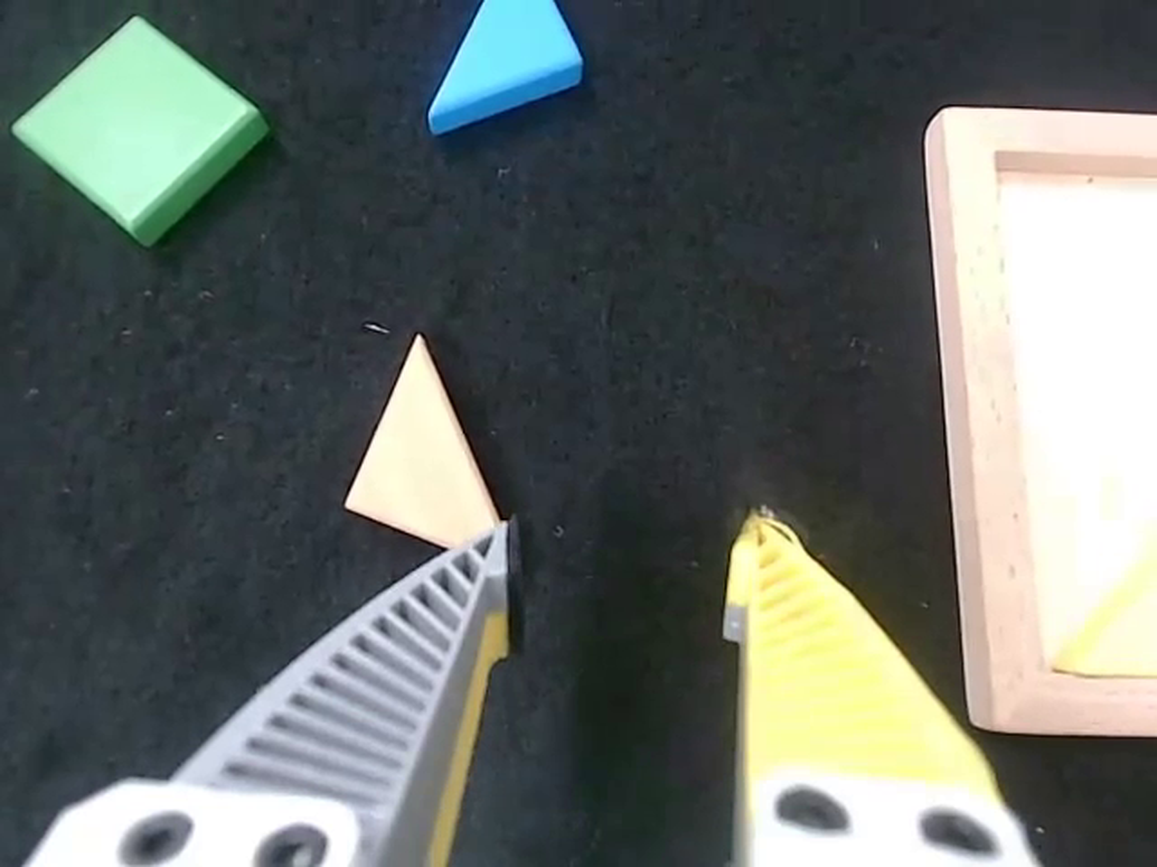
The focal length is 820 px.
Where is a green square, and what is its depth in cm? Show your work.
Position in the image: (141, 127)
Edges: (78, 65), (205, 191)
Size in the image = √((205 − 78)² + (191 − 65)²) = 179 px
Real size ≈ 3.6 cm
Distance = focal length × real size ÷ size in the image = 820 × 3.6 ÷ 179 = 16.5 cm
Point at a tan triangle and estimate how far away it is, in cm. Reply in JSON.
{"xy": [420, 483], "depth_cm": 14.7}
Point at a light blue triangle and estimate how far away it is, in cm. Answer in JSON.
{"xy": [516, 58], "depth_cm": 16.9}
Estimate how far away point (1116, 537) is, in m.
0.150
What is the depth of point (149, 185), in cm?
15.9
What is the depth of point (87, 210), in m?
0.167
